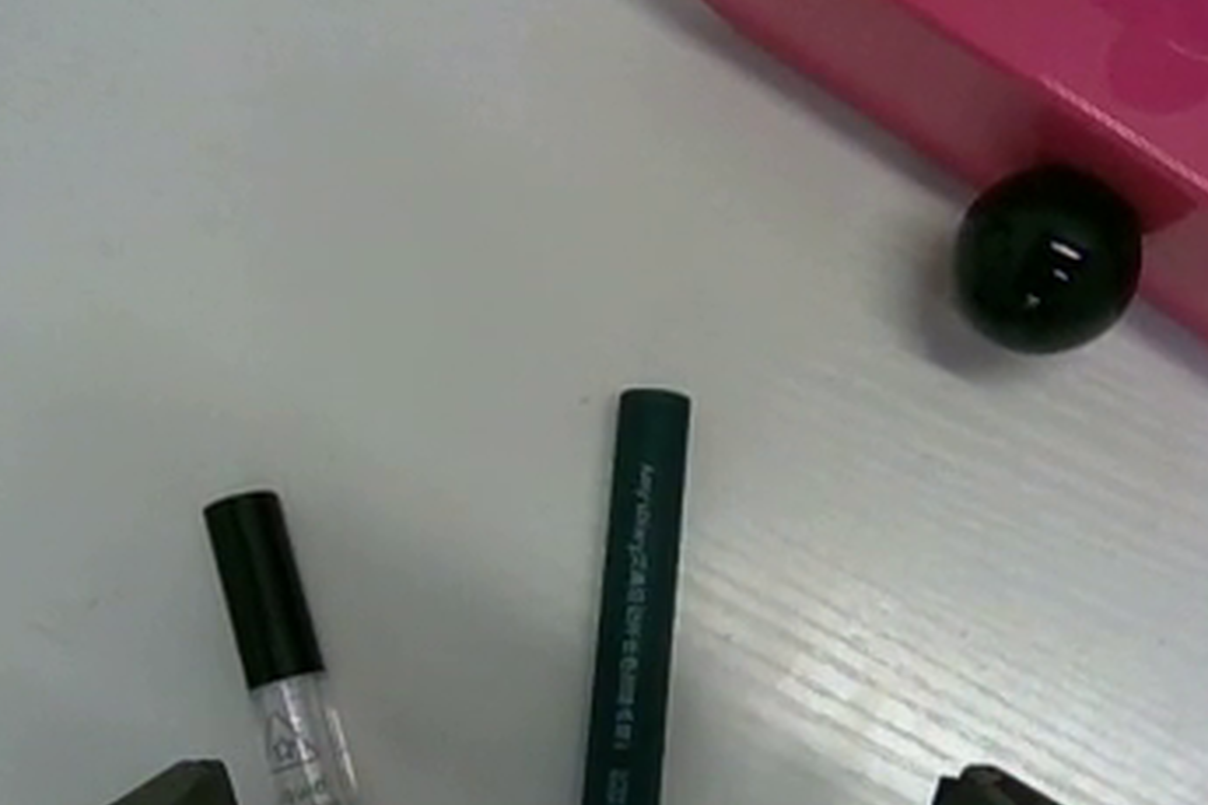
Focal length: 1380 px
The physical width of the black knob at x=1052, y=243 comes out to 1.1 inches.
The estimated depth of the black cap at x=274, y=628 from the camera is 9.4 inches.
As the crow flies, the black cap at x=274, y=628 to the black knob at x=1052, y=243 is 5.6 inches.
